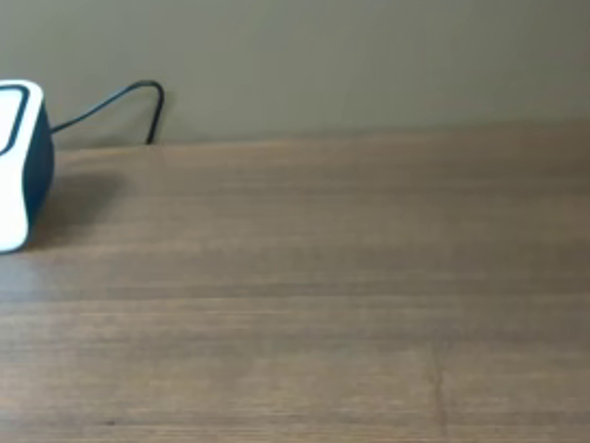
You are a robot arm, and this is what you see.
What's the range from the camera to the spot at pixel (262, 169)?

about 0.575 metres

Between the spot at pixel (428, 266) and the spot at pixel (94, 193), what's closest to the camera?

the spot at pixel (428, 266)

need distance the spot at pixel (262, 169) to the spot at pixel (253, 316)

about 0.189 metres

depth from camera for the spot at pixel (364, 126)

about 0.632 metres

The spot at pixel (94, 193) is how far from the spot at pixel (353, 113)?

about 0.235 metres

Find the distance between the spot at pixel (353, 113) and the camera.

about 0.625 metres

